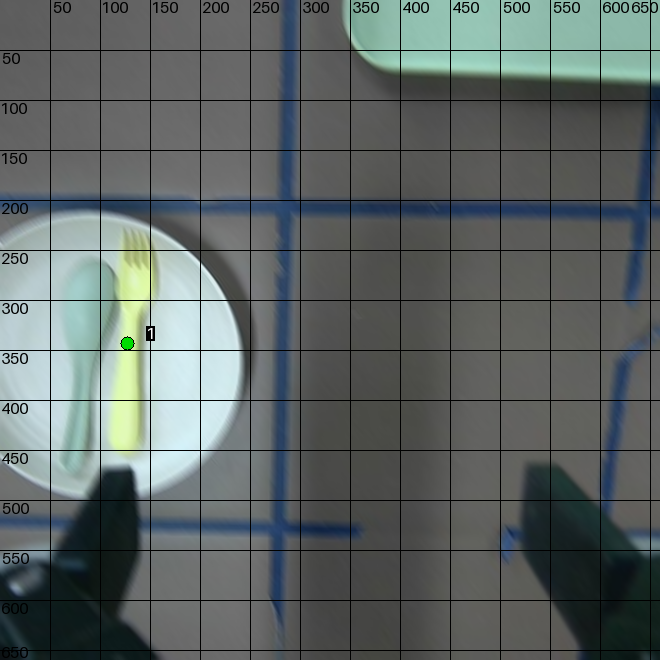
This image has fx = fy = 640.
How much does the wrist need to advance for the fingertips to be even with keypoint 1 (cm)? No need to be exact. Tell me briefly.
Around 28 cm to go.
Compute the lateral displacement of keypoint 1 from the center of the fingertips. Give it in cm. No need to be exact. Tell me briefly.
Estimate: 12 cm to the left.
